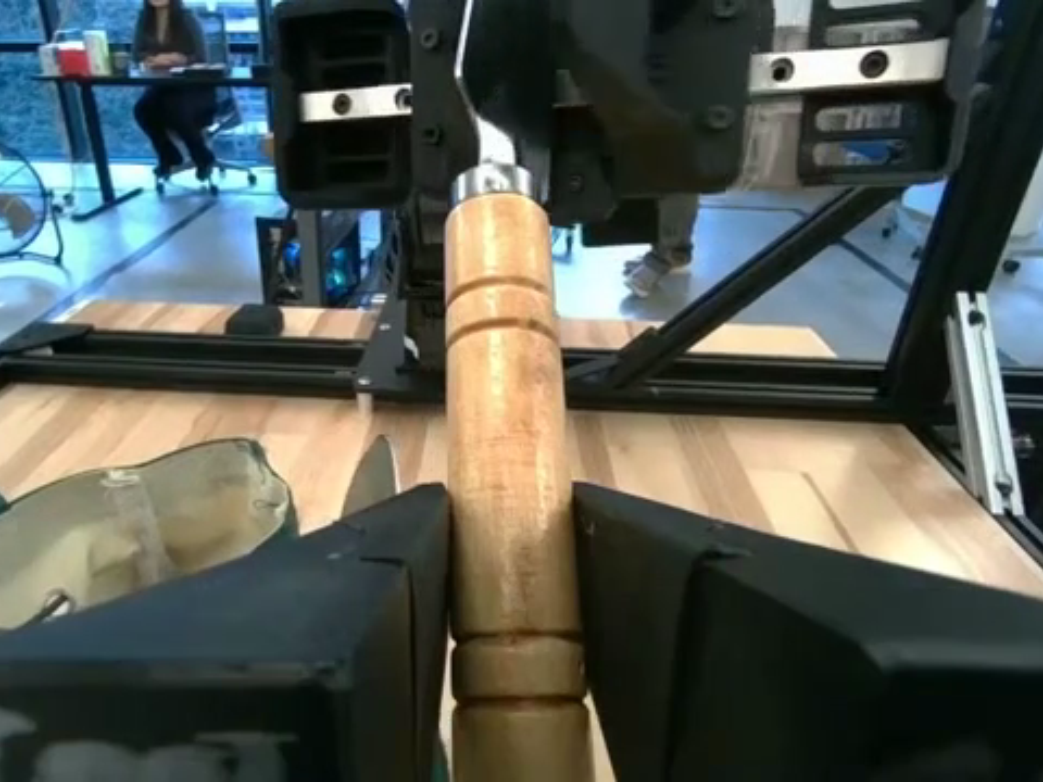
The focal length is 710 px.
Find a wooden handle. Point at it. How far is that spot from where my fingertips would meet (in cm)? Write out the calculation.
Where the fingertips would meet: pixel (500, 521), depth ≈ 11.0 cm
Wooden handle: pixel (520, 654), depth ≈ 8.1 cm
Forward = object depth - fingertip depth = 8.1 - 11.0 = -2.9 cm
Right of the fingertips ≈ 0.0 cm
Down from the fingertips ≈ 1.0 cm
Total distance = √(forward² + right² + down²) = √((-2.9)² + 0.0² + 1.0²) = 3.1 cm
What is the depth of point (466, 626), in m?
0.084
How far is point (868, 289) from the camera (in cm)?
301.4
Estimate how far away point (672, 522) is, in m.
0.074
